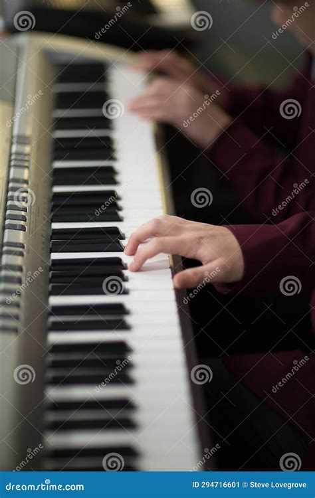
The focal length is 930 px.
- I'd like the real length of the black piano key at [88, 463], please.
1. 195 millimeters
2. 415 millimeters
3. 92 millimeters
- 3. 92 millimeters
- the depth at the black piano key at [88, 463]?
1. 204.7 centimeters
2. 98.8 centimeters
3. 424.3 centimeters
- 2. 98.8 centimeters
